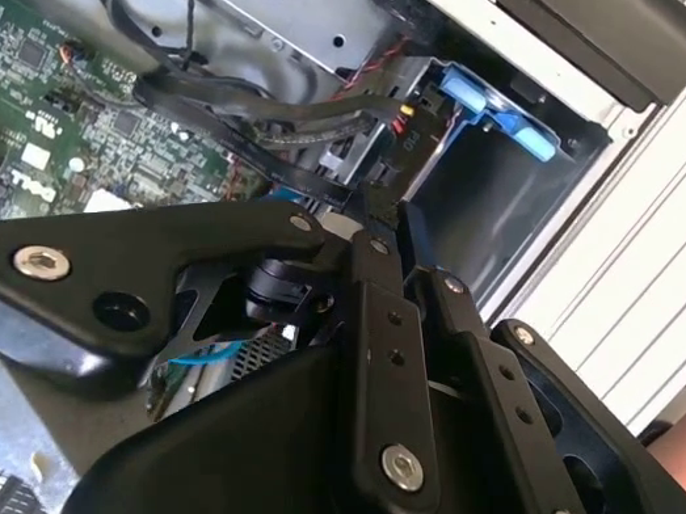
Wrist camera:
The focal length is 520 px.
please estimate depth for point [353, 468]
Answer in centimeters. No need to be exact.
6 cm

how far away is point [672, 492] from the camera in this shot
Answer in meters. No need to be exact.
0.09 m

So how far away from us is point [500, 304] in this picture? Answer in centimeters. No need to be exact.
20 cm

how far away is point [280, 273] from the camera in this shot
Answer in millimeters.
107 mm

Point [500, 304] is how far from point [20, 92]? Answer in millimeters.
286 mm

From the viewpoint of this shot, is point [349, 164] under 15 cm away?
no

